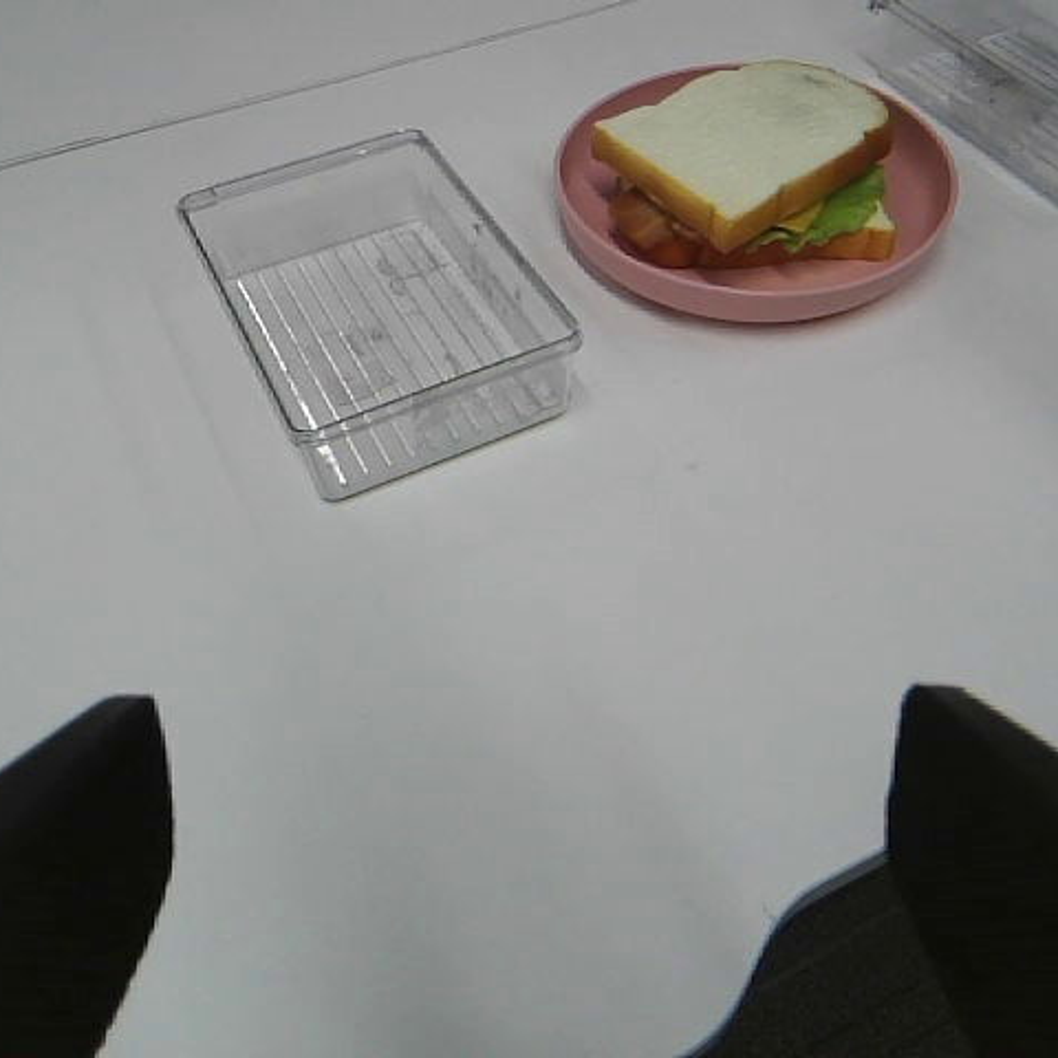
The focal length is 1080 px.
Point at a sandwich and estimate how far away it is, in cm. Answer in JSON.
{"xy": [754, 166], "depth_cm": 52.4}
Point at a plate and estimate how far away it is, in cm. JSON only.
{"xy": [803, 287], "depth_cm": 54.3}
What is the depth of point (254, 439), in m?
0.500
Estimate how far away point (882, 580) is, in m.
0.433
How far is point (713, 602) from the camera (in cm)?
42.9
